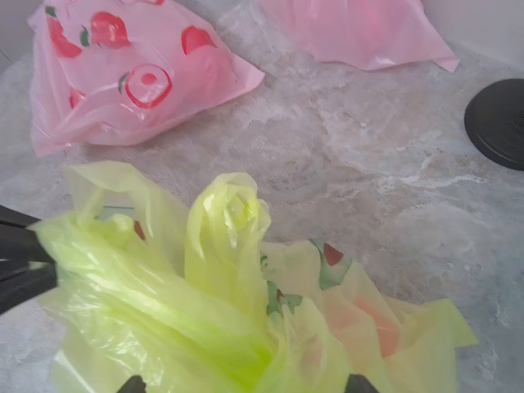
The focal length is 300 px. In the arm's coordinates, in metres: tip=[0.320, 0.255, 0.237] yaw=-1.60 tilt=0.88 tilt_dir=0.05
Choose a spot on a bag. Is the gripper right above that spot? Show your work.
Bag: at (136, 64)
Where the gripper would land: (268, 364)
Gap right in the image ≈ -0.143 m
Gap up in the image ≈ 0.292 m
Image right, in the arm's axes = (cos(yaw), sin(yaw)) = (cos(-1.60), sin(-1.60)) = (-0.029, -1.000)
Image up, in the arm's axes = (-sin(yaw), cos(yaw)) = (1.000, -0.029)
Move = gap right * image right + gap up * image up = -0.143 * (-0.029, -1.000) + 0.292 * (1.000, -0.029) = (0.296, 0.135) m
New position = tip + move = (0.320, 0.255) + (0.296, 0.135) = (0.616, 0.390) m
Length of the move = sqrt(0.296^2 + 0.135^2) = 0.325 m
Lined up (within 0.02 m)? 0.325 >= 0.02, so no
